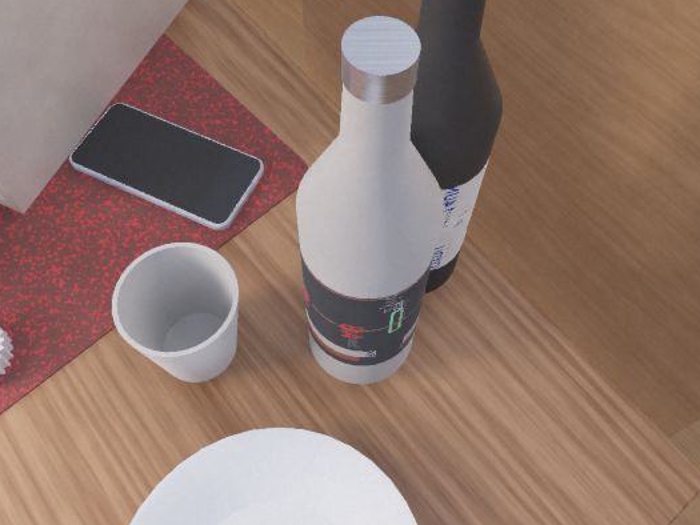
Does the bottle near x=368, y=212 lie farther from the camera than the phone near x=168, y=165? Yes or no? No.
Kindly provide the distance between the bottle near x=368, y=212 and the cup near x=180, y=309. Looks like 24.2 centimetres.
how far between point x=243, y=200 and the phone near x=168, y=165 Roughly 7.0 centimetres.
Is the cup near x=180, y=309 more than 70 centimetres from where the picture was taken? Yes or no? No.
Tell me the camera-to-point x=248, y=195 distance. Looks like 58.4 centimetres.
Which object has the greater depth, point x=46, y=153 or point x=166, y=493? Looks like point x=46, y=153.
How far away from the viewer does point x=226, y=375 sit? 52.3 centimetres from the camera.
